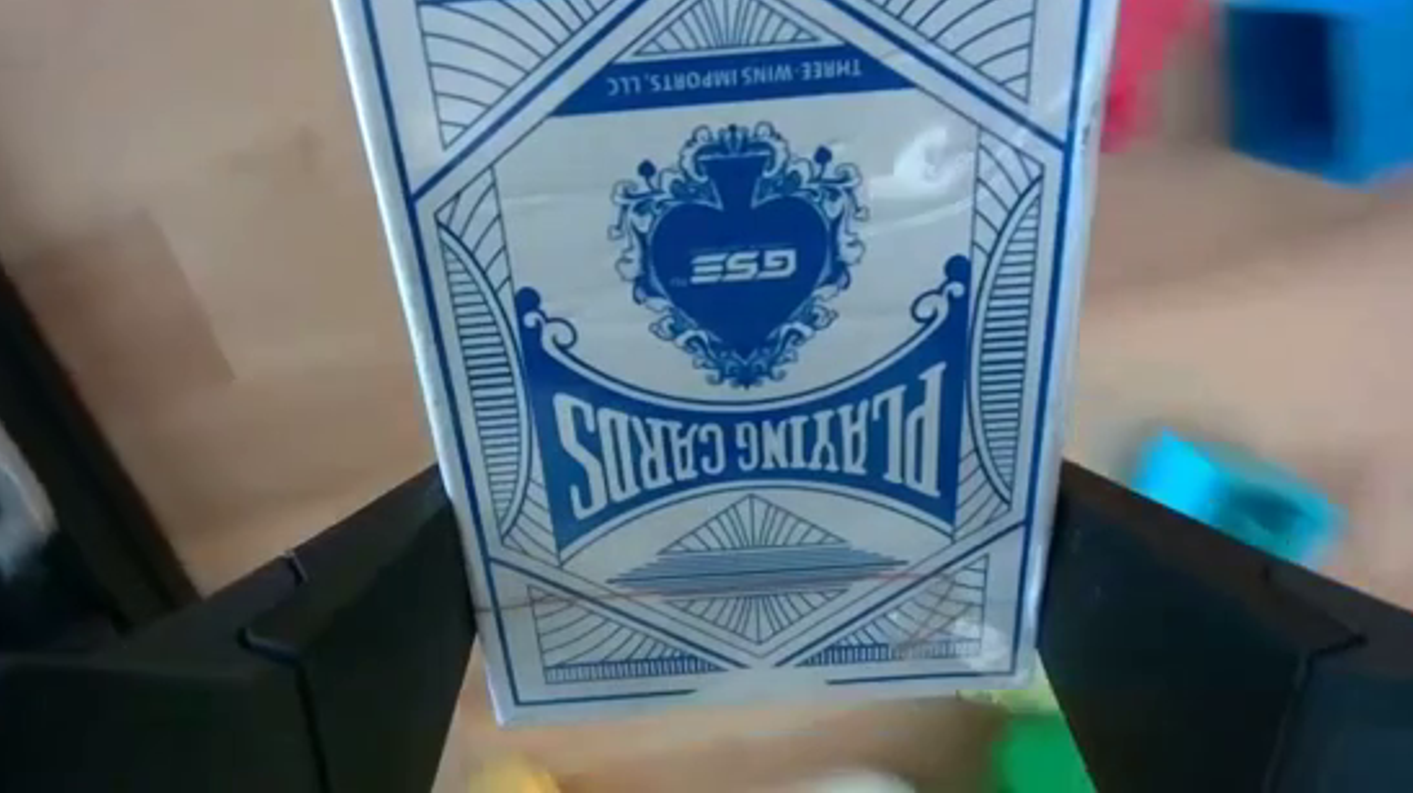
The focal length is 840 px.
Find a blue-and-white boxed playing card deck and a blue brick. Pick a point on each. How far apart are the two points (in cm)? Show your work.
Blue-and-white boxed playing card deck: pixel (727, 81), depth ≈ 7.1 cm
Blue brick: pixel (1357, 52), depth ≈ 13.4 cm
Difference across the image ≈ 10.9 cm
Depth difference = 13.4 − 7.1 = 6.3 cm
Total distance = √(difference across the image² + depth difference²) = √(10.9² + 6.3²) = 12.6 cm
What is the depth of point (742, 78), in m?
0.07
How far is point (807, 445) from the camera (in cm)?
8.5
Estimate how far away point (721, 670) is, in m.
0.10
